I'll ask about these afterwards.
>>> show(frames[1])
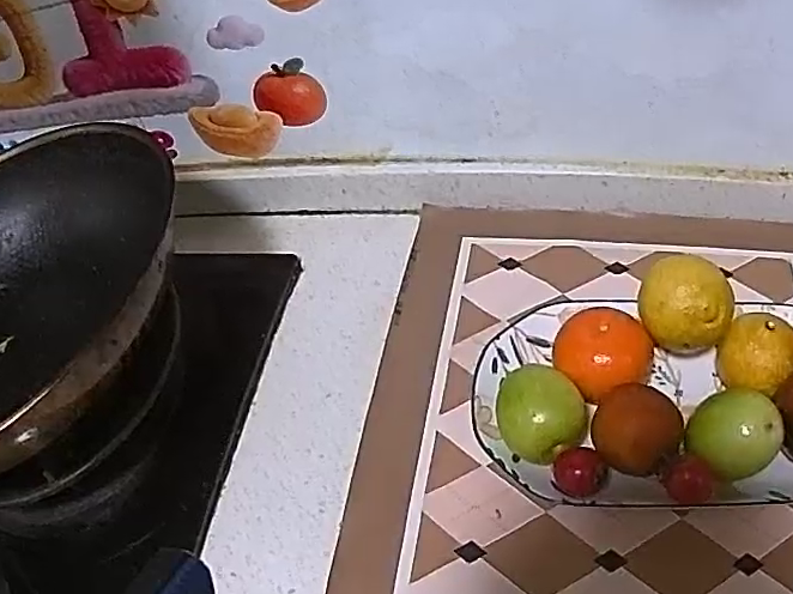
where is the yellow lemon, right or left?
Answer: right
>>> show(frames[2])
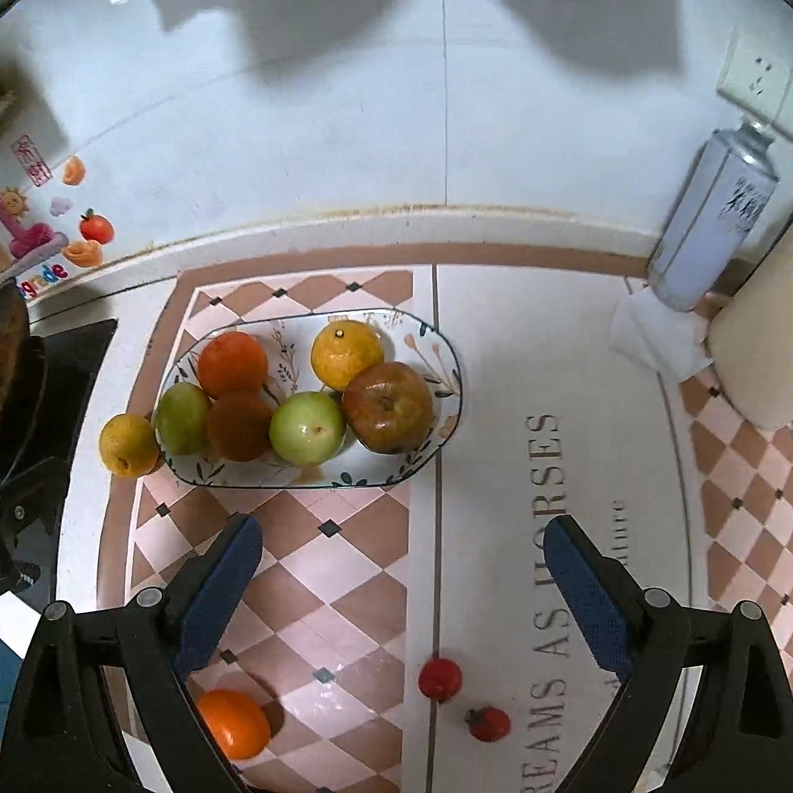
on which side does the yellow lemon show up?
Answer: left
